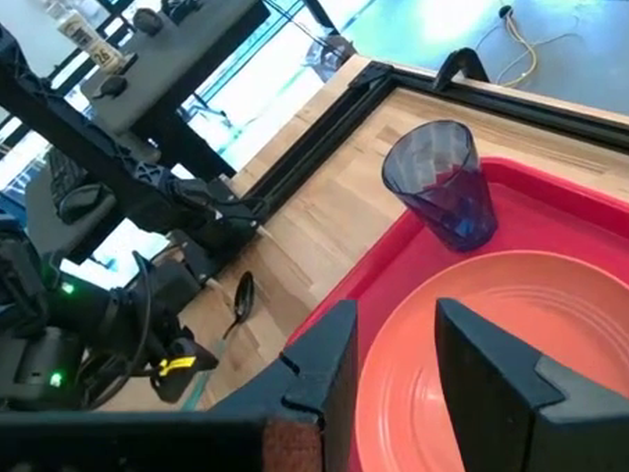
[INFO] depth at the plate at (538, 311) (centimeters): 37.8
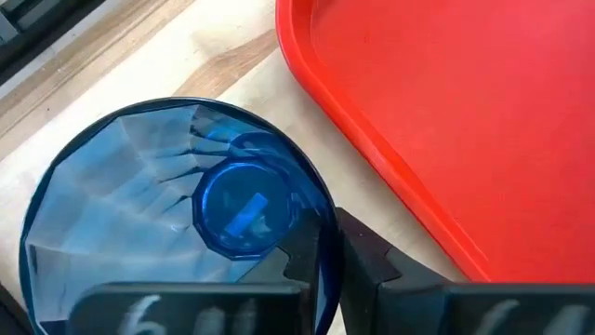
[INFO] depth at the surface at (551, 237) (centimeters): 19.9
